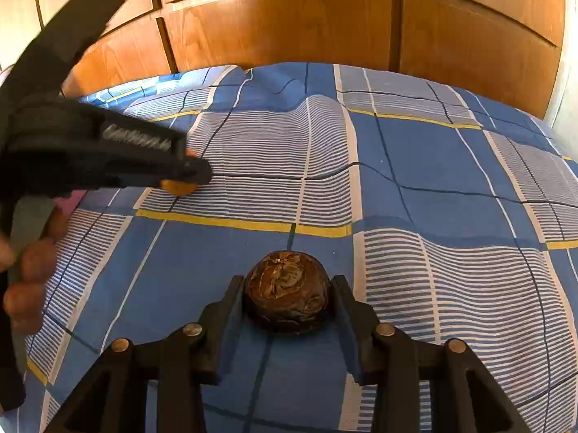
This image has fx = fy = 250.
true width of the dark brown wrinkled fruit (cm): 4
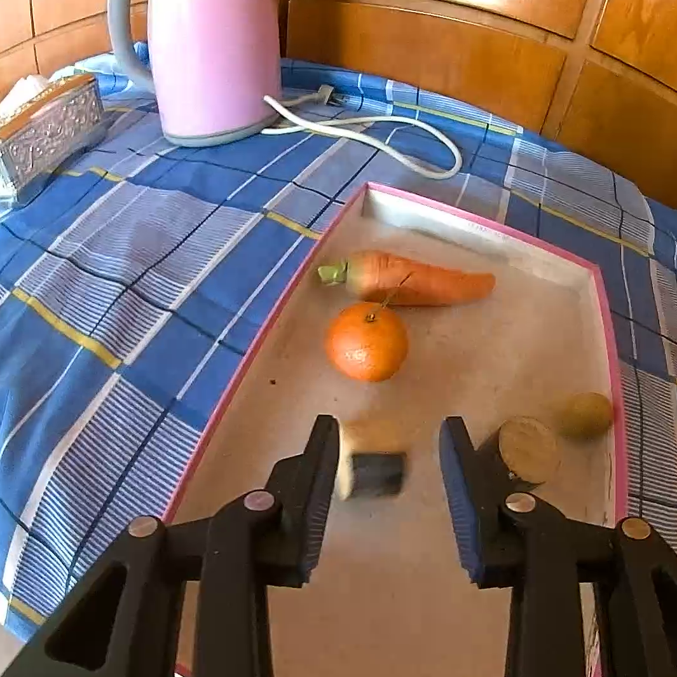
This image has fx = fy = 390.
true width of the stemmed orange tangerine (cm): 4
